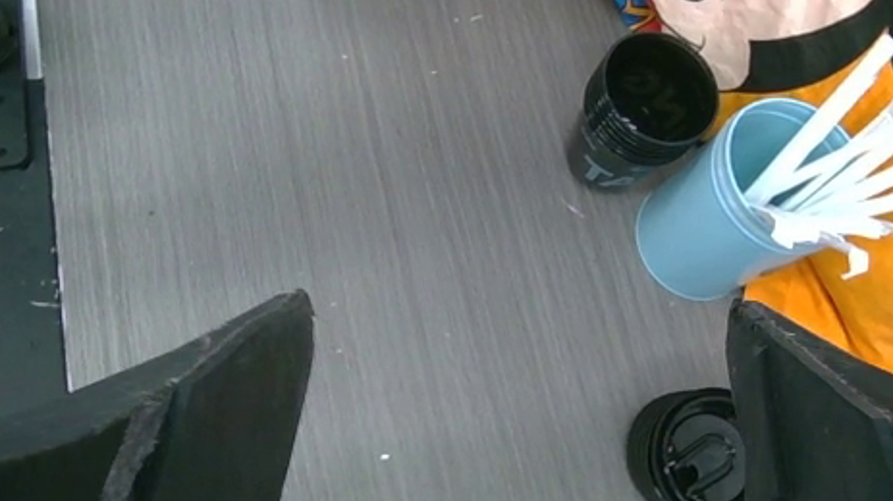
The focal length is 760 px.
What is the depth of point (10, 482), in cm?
6.3
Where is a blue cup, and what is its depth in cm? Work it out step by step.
Position in the image: (703, 239)
Edge pixels: (708, 143), (770, 269)
Size in pixels = sqrt((770 - 708)^2 + (269 - 143)^2) = 140 px
True size: about 9.9 cm
Depth = focal length * true size / size in pixels = 760 * 9.9 / 140 = 53.7 cm
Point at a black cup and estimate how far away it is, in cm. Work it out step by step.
Position in the image: (650, 95)
Edge pixels: (594, 185), (686, 47)
Size in pixels = sqrt((686 - 594)^2 + (185 - 47)^2) = 166 px
True size: about 12.5 cm
Depth = focal length * true size / size in pixels = 760 * 12.5 / 166 = 57.2 cm
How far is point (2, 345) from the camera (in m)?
0.484
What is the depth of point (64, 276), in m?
0.508
